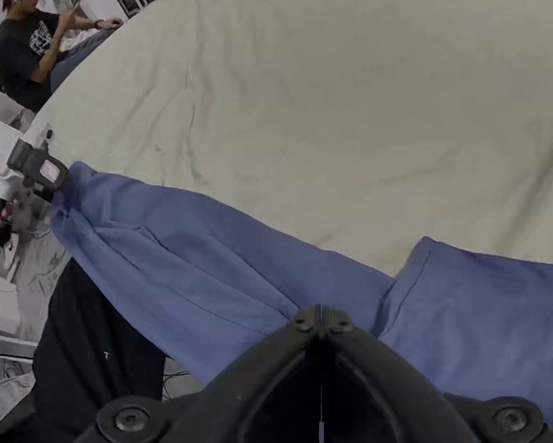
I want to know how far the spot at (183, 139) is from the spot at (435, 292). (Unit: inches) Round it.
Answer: approx. 13 in
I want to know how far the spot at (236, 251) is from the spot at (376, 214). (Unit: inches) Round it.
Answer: approx. 5 in
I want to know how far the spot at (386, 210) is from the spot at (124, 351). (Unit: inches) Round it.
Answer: approx. 16 in
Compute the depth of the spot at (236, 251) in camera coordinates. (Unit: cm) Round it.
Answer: approx. 24 cm
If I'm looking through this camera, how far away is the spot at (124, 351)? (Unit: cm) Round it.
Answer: approx. 36 cm
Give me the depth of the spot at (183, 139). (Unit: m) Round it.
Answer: approx. 0.34 m
